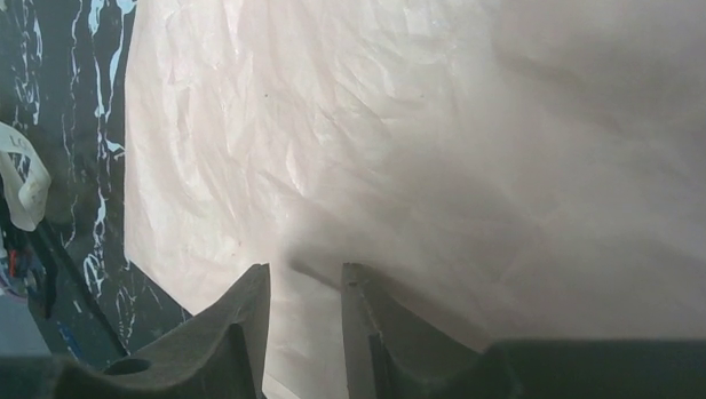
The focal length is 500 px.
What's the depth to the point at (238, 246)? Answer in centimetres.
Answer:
About 17.0 centimetres
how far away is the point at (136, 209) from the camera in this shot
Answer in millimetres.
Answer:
About 204 millimetres
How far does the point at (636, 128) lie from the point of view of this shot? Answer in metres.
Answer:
About 0.090 metres
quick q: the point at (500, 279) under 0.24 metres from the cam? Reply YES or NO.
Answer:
YES
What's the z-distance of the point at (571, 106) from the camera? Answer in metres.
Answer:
About 0.096 metres
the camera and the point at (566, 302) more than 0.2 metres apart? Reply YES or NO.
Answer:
NO
